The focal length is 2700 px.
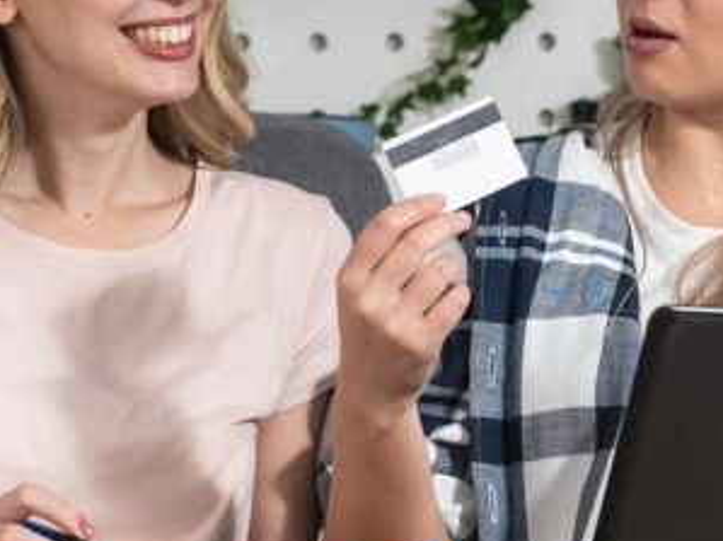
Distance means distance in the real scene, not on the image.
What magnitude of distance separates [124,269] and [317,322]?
14 centimetres

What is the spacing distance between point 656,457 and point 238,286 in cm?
55

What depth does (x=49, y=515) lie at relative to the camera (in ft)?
5.05

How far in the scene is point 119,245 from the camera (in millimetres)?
1905

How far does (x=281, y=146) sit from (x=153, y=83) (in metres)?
0.40

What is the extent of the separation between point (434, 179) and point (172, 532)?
0.40 meters

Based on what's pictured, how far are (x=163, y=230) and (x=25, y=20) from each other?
0.59 ft

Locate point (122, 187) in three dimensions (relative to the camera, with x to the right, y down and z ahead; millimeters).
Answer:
(-172, -60, 1928)

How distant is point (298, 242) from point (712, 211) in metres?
0.32

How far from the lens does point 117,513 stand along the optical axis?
1.83 m

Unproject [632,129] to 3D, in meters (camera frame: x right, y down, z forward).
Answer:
(0.21, -0.11, 2.06)

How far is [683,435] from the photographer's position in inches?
55.8

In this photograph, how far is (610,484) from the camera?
1.44 metres

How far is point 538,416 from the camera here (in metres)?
1.95

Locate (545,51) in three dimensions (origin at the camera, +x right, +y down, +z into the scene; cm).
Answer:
(35, -42, 523)

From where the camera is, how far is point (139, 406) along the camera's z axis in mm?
1854

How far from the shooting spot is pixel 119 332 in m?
1.88

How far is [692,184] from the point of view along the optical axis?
2035mm
